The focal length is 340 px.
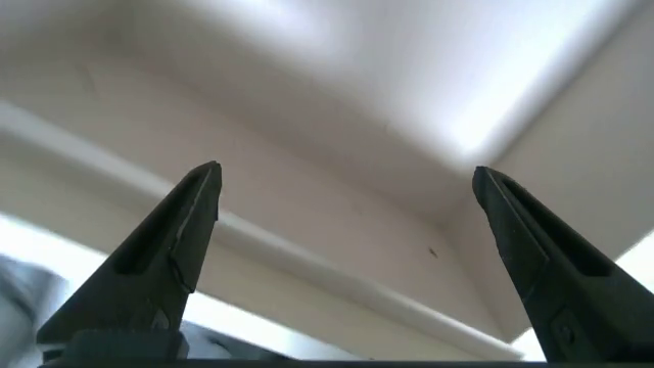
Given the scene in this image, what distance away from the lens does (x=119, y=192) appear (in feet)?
0.548

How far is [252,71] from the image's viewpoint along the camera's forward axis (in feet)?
0.872

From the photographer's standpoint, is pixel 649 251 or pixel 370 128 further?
pixel 370 128

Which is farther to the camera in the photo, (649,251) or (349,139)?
(349,139)

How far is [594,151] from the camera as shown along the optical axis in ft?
0.722

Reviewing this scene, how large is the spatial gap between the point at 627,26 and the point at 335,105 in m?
0.216

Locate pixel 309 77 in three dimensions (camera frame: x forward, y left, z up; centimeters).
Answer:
(27.0, 1.3, 8.6)

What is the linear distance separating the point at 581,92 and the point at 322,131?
201 mm

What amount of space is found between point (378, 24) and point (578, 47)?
0.152 metres

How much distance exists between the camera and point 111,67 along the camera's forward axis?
0.731 ft

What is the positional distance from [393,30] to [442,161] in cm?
12.2

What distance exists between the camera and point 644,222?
175mm

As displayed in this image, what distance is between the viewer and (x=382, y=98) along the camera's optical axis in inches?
10.99

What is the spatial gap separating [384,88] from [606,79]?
0.512ft

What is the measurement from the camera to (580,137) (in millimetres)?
233

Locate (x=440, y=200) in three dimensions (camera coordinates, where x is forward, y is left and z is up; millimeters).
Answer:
(319, -111, -17)

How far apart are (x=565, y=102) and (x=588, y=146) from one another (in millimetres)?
51

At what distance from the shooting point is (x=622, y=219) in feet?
0.609

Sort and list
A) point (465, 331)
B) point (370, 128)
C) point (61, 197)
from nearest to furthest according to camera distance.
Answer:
point (61, 197) < point (465, 331) < point (370, 128)

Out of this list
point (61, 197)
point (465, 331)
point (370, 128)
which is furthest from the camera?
point (370, 128)

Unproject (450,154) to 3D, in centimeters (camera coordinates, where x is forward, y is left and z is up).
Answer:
(30.1, -11.3, 2.6)

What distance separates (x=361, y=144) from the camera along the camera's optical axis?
29.7 centimetres

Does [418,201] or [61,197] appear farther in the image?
[418,201]
